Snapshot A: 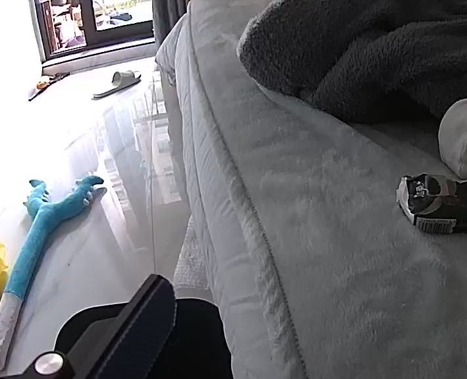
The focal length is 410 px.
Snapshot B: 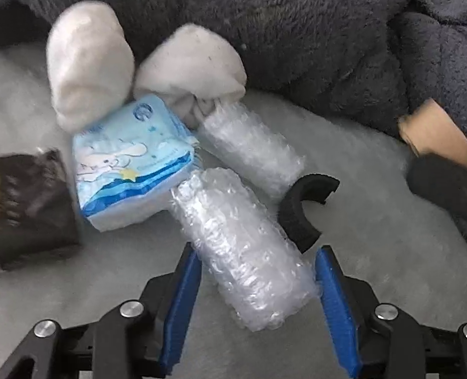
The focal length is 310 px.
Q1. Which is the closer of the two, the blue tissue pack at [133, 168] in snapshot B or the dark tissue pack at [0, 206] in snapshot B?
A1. Pretty sure it's the dark tissue pack.

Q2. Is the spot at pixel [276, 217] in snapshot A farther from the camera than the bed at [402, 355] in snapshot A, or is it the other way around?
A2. Farther: the spot at pixel [276, 217] in snapshot A

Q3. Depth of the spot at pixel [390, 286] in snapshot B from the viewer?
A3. Roughly 16.3 cm from the viewpoint.

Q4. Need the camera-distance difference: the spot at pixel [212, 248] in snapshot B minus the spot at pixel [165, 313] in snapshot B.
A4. Roughly 2.8 cm farther from the camera.

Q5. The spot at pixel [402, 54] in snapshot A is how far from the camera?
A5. That's 34.5 cm.

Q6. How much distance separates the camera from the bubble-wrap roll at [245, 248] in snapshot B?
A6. The depth is 10.3 cm.

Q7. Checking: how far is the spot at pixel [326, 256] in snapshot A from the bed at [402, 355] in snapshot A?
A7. 9.2 cm or so.

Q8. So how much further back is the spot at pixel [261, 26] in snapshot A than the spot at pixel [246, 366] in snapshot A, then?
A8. 16.9 cm, approximately.

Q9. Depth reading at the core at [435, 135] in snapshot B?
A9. It's 9.7 cm away.

